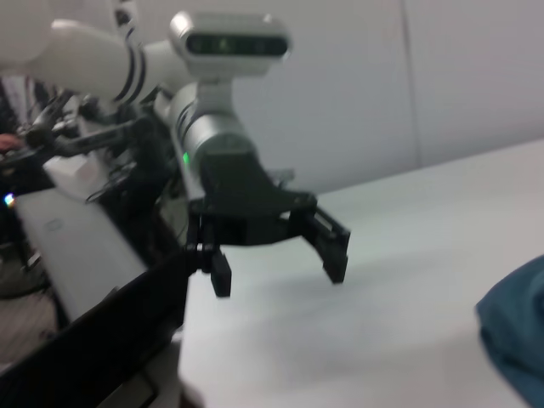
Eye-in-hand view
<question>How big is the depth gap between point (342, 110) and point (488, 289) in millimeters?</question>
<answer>Around 429 mm</answer>
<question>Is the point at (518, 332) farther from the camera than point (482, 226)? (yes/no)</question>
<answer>No</answer>
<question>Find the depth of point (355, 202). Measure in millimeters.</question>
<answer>Around 756 mm</answer>
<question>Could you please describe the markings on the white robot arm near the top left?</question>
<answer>Dark bands around it</answer>
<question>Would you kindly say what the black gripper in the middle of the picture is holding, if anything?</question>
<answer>It isn't holding anything; its jaws are open and empty.</answer>
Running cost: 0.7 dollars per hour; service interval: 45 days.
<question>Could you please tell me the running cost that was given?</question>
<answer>0.7 dollars per hour</answer>
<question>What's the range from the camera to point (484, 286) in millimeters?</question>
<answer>Around 466 mm</answer>
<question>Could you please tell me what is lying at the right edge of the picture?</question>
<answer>It is a piece of teal-blue cloth.</answer>
